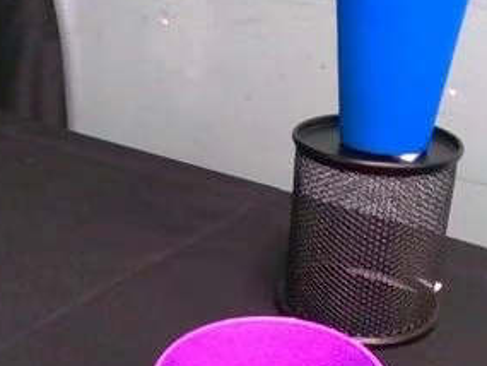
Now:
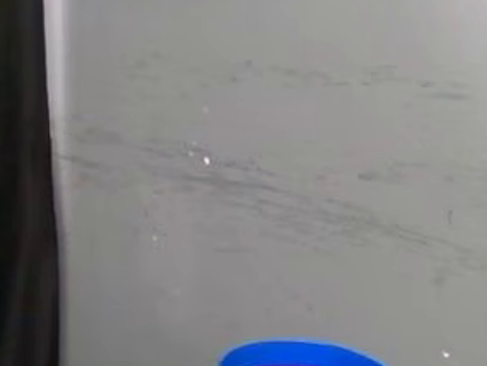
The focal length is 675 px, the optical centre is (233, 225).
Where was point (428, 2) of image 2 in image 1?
out of view
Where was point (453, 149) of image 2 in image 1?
out of view
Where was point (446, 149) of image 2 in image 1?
out of view
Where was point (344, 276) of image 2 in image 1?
hidden
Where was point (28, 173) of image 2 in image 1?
out of view
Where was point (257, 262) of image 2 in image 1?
[270, 30]
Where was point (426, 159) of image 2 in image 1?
out of view
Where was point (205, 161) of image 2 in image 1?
out of view
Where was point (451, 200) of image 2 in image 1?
out of view
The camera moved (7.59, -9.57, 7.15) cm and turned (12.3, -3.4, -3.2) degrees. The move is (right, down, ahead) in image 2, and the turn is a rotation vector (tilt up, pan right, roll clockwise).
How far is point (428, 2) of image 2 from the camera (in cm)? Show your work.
Match in image 1: out of view, so can't triangulate
Depth by eye: about 60.8 cm
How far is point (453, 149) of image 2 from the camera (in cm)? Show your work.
Match in image 1: out of view, so can't triangulate
Depth by eye: about 60.8 cm
